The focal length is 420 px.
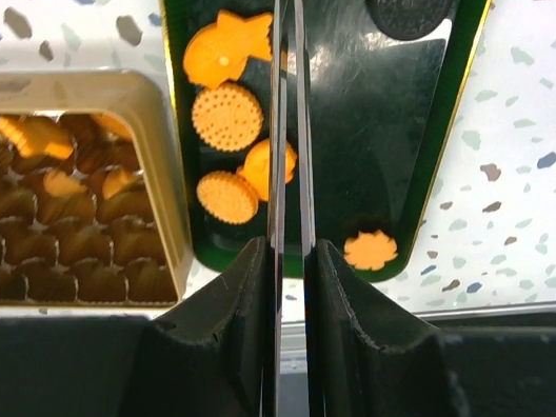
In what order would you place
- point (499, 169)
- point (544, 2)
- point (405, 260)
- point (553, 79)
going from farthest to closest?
point (405, 260)
point (499, 169)
point (553, 79)
point (544, 2)

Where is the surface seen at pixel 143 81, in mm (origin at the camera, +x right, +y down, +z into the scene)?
(-89, -85, 278)

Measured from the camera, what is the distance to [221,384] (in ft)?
0.21

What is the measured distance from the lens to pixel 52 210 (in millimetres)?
304

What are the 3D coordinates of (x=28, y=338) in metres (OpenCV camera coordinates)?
(-0.020, 0.011, 0.035)

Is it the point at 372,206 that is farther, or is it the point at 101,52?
the point at 372,206

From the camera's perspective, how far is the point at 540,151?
296 millimetres

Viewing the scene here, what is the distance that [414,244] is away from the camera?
32.8cm

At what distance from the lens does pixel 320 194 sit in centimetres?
33.1

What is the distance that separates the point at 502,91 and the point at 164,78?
0.751 ft

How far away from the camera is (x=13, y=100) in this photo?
0.25 metres

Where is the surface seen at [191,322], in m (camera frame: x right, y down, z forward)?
(-0.016, 0.021, 0.076)

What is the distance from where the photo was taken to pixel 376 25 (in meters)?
0.24

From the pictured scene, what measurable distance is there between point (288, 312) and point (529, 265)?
0.769 feet

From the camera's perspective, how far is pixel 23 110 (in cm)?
24.0

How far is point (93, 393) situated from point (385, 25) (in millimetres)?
248

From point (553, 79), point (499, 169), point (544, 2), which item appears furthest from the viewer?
point (499, 169)

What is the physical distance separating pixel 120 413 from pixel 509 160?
12.98 inches

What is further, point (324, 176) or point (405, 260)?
point (405, 260)

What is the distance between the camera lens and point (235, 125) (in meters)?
0.28

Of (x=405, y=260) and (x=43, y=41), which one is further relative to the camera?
(x=405, y=260)

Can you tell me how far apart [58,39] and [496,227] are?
1.180ft

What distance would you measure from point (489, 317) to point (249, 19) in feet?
1.20
